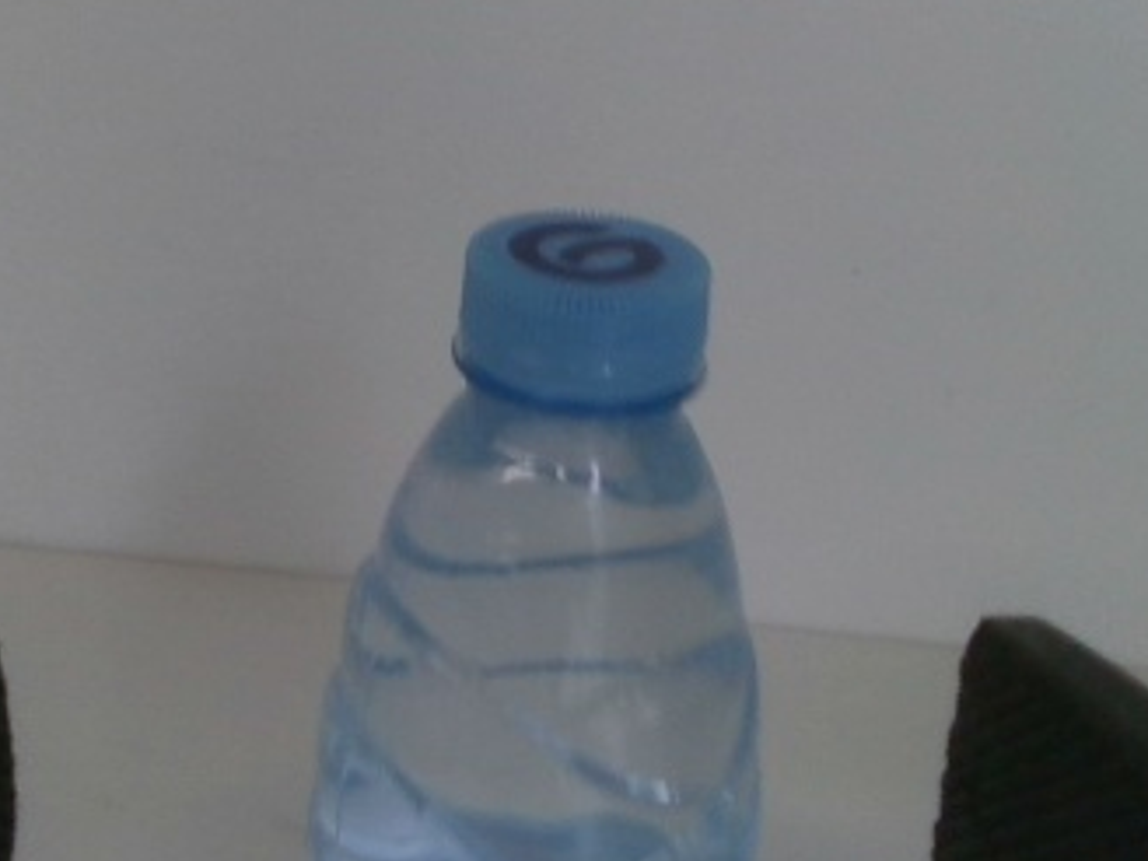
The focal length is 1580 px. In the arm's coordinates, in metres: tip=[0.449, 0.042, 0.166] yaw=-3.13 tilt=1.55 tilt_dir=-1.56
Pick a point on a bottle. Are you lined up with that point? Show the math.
Bottle: pixel (537, 750)
Going straight down, the gripper lands: below the image
Gap right in the image ≈ 0.015 m
Gap up in the image ≈ 0.077 m
Image right, in the arm's axes = (cos(yaw), sin(yaw)) = (cos(-3.13), sin(-3.13)) = (-1.000, -0.012)
Image up, in the arm's axes = (-sin(yaw), cos(yaw)) = (0.012, -1.000)
Move = gap right · image right + gap up · image up = 0.015 · (-1.000, -0.012) + 0.077 · (0.012, -1.000) = (-0.014, -0.077) m
Goal = tip + move = (0.449, 0.042) + (-0.014, -0.077) = (0.435, -0.035) m
Length of the move = √((-0.014)² + (-0.077)²) = 0.078 m
Lined up (within 0.02 m)? 0.078 ≥ 0.02, so no
